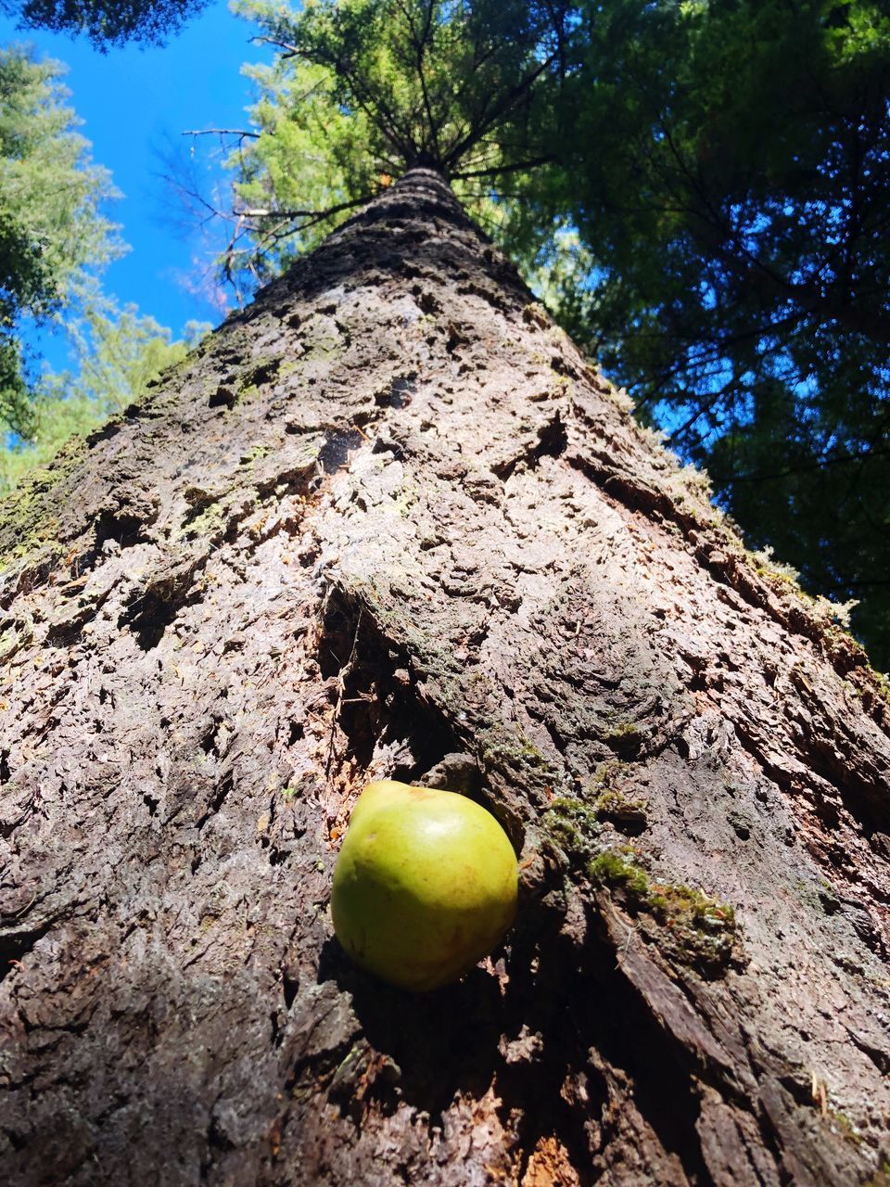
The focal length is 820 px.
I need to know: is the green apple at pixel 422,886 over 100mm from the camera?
Yes.
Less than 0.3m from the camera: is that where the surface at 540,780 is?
No.
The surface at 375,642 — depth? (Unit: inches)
17.4in.
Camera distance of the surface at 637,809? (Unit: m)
0.364m.
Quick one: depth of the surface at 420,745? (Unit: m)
0.405m.
